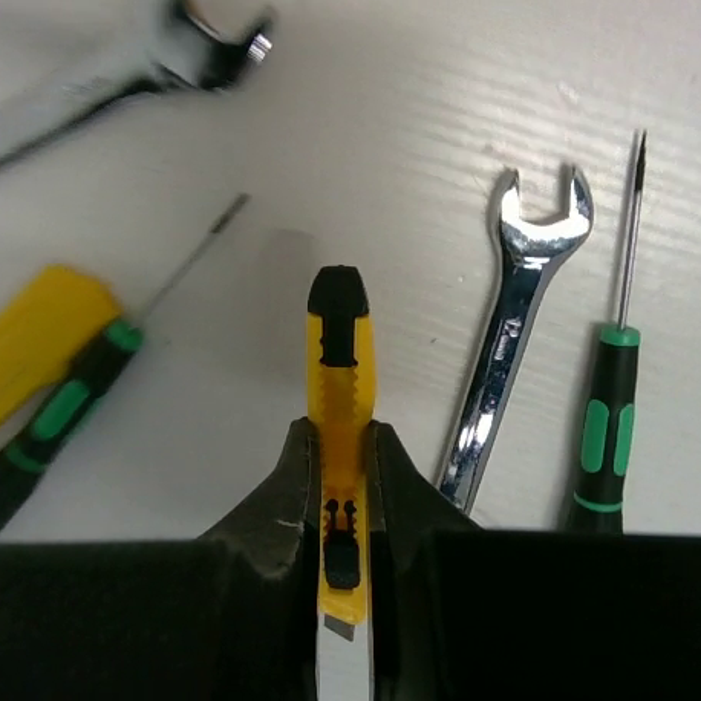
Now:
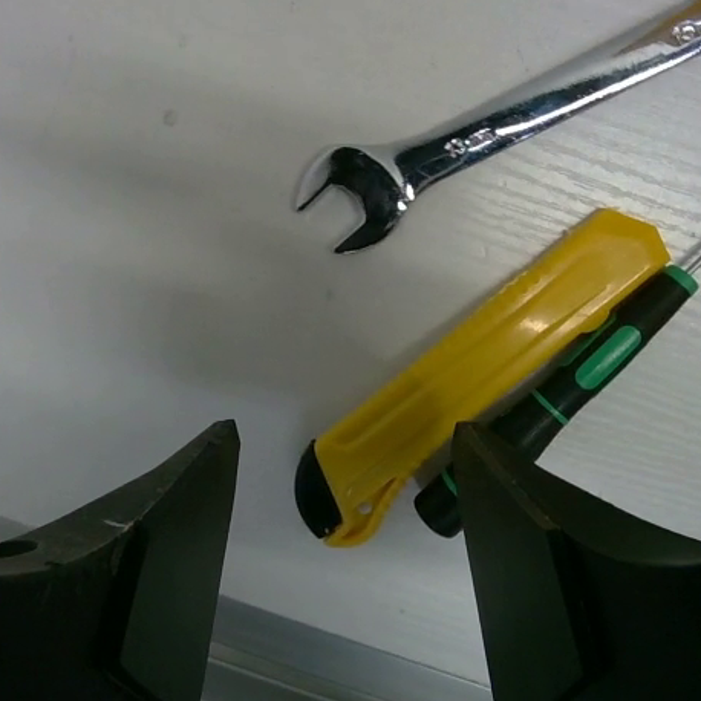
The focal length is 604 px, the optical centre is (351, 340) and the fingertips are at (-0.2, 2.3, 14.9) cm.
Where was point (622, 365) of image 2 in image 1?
[78, 413]
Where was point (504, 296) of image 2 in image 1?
out of view
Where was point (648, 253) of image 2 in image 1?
[92, 311]
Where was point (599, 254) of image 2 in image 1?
[42, 315]
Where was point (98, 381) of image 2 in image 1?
out of view
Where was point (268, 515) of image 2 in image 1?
out of view
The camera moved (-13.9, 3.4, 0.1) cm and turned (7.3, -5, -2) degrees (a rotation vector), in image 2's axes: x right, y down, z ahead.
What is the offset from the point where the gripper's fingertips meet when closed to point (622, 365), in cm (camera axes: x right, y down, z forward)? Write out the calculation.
In image 1: (78, 413)
Lens distortion: small
With the camera's turn undone = (78, 413) rotated by (-7.3, 5, 2) degrees = (130, 480)
Shift in x = 130 - 622 = -492 px
Pixels from centre = 130 - 351 = -221 px
Depth = (focal length * move right - pixels from centre * move ahead) / shift = (604 * (-13.9) - (-221) * 0.1) / (-492) = (-8395.6 - (-22.1)) / (-492) = -8373.5 / (-492) = 17.0 cm
Right of the camera = (x - centre x) * depth / focal length = (622 - 351) * 17.0 / 604 = 7.6 cm
Down from the camera = (y - centre y) * depth / focal length = (365 - 340) * 17.0 / 604 = 0.7 cm
Offset = (right, down, depth) - fingertips = (7.6, 0.7, 17.0) - (-0.2, 2.3, 14.9) = (7.8, -1.6, 2.1) cm
Between the fingers? no
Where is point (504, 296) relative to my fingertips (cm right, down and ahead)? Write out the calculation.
In image 1: out of view, so can't triangulate
Depth ~ 16.5 cm
Right of the camera = (x - centre x) * depth / focal length = (504 - 351) * 16.5 / 604 = 4.2 cm
Down from the camera = (y - centre y) * depth / focal length = (296 - 340) * 16.5 / 604 = -1.2 cm
Offset = (right, down, depth) - fingertips = (4.2, -1.2, 16.5) - (-0.2, 2.3, 14.9) = (4.4, -3.5, 1.6) cm
Between the fingers? no
